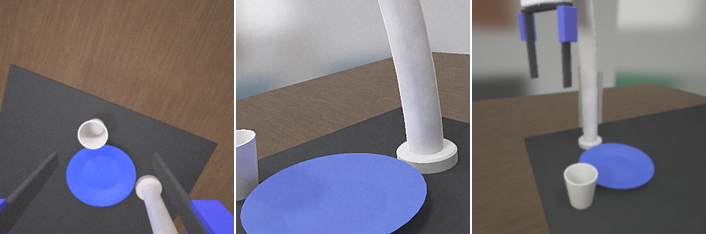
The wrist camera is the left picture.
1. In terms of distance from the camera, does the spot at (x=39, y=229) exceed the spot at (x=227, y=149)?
no
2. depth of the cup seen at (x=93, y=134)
approx. 0.45 m
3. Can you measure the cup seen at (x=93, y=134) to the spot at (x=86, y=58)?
approx. 1.02 m
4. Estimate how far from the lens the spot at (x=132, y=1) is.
approx. 1.21 m
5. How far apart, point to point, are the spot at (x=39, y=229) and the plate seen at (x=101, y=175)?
approx. 0.33 m
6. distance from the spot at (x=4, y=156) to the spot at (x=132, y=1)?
approx. 1.40 m
